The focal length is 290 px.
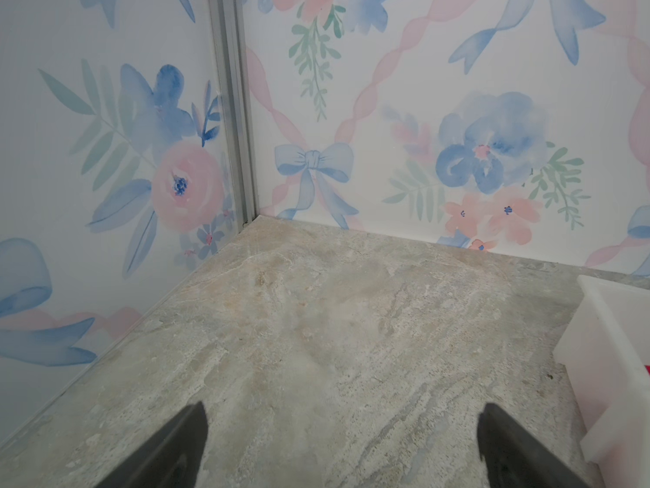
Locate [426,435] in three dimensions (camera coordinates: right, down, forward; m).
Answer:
(0.080, 0.141, 0.223)

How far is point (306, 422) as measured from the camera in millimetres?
234

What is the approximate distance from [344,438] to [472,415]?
110 mm

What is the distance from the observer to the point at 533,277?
0.405 m

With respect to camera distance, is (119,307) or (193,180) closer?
(119,307)

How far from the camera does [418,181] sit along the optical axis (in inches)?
19.03

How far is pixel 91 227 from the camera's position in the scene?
1.048 feet

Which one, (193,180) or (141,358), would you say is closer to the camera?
(141,358)

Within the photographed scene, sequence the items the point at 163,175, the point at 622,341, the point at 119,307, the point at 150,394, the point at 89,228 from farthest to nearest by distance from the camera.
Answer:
the point at 163,175 > the point at 119,307 > the point at 89,228 > the point at 150,394 > the point at 622,341

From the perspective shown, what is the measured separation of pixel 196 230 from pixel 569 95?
1.853 ft

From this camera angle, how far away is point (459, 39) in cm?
39.5

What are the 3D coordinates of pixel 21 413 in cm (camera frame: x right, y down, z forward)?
(-27.5, 14.4, 27.9)

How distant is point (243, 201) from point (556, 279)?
1.718 ft

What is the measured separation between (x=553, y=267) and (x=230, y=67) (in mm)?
571

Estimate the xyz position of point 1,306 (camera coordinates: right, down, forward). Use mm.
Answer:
(-266, 48, 257)

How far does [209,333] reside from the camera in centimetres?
31.2

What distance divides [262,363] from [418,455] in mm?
151

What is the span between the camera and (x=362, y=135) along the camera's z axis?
48.0 cm

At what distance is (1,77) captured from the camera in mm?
240

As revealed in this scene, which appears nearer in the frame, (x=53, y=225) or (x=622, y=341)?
(x=622, y=341)

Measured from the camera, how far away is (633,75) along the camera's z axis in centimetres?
35.6

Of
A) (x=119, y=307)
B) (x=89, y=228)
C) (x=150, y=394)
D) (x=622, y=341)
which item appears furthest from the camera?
(x=119, y=307)

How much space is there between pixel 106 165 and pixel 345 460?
1.153 feet
